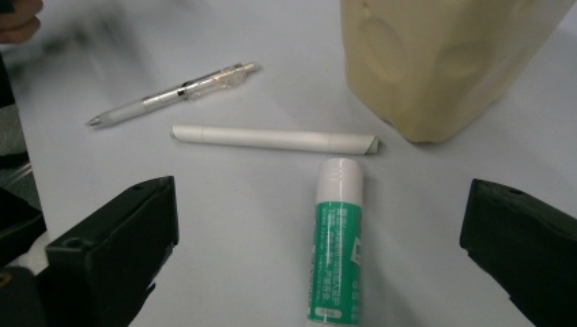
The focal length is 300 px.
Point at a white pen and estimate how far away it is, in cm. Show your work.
Location: (227, 78)
Endpoints: (86, 125), (258, 67)
Size in pixels = √((258 − 86)² + (125 − 67)²) = 182 px
Physical size ≈ 15.0 cm
Depth = focal length × physical size ÷ size in pixels = 300 × 15.0 ÷ 182 = 24.7 cm
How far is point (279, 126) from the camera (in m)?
0.208
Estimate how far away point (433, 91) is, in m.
0.128
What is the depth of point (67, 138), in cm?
25.1
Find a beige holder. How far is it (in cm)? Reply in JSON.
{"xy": [440, 53], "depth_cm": 11.0}
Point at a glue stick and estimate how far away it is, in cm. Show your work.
Location: (335, 270)
Endpoints: (315, 241), (359, 244)
Size in pixels = √((359 − 315)² + (244 − 241)²) = 44 px
Physical size ≈ 2.2 cm
Depth = focal length × physical size ÷ size in pixels = 300 × 2.2 ÷ 44 = 15.0 cm
